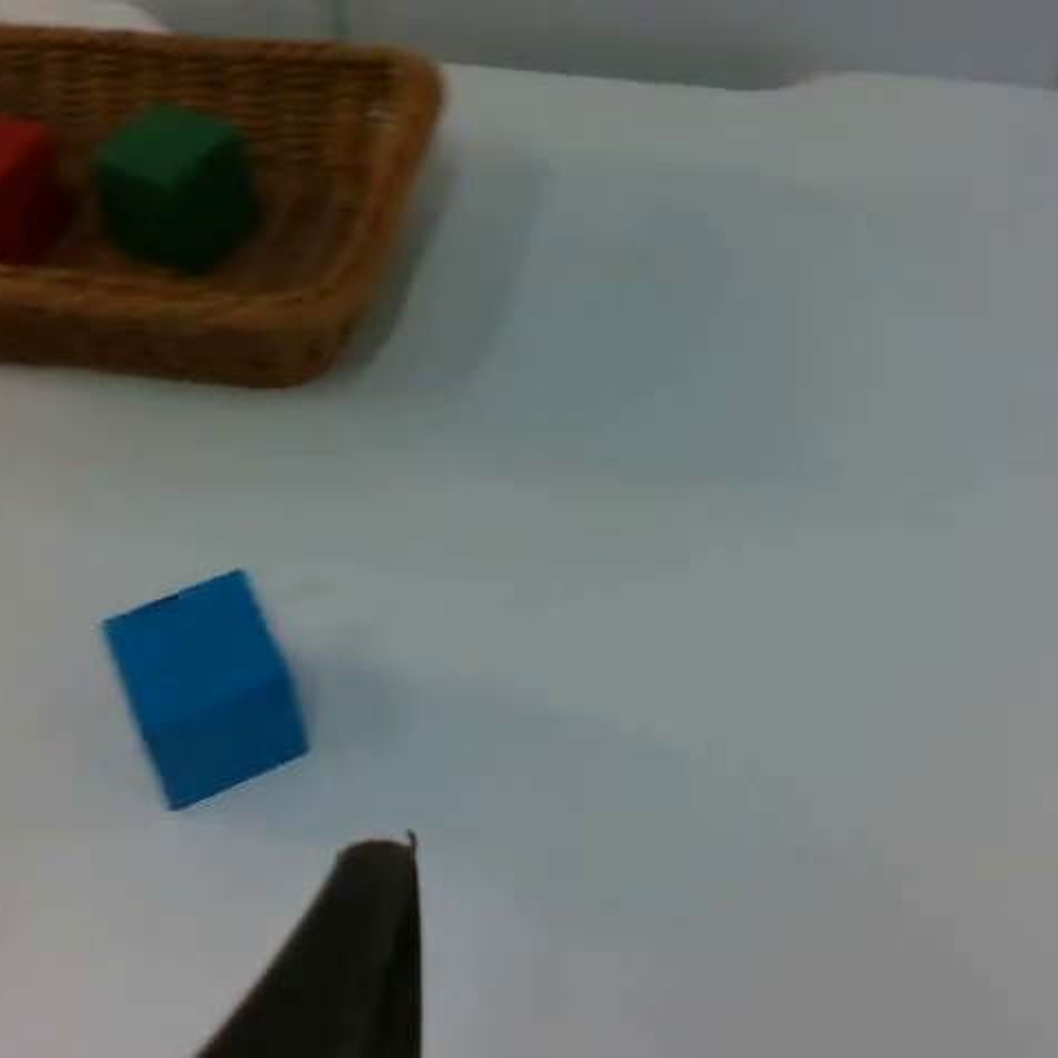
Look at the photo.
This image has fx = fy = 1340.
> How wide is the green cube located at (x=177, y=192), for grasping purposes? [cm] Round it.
7
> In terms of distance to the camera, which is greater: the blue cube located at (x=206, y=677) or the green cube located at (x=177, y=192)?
green cube
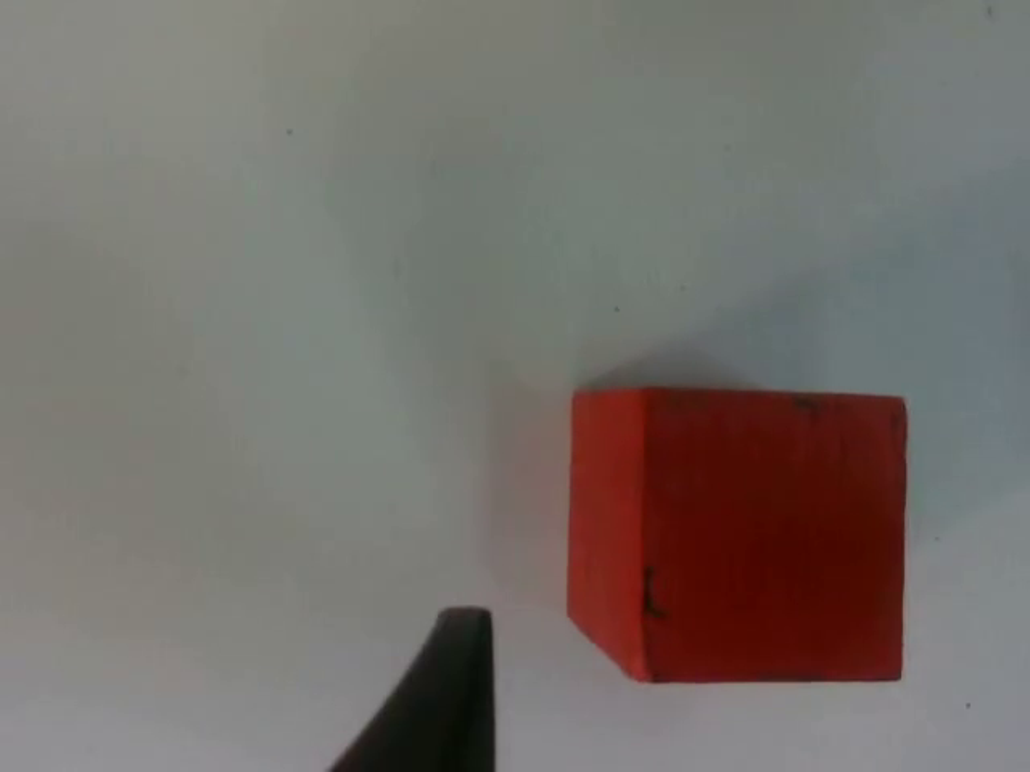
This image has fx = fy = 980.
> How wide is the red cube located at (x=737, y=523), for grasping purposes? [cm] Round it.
6
